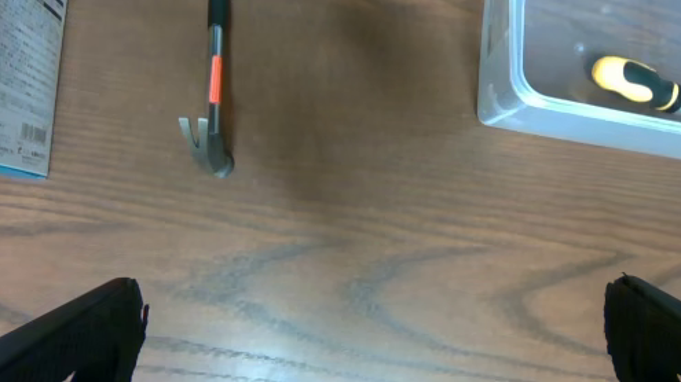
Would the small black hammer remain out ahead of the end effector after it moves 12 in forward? no
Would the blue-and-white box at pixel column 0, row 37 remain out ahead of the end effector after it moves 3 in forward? yes
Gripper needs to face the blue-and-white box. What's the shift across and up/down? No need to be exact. 9 in left, 1 in up
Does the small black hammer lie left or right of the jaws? left
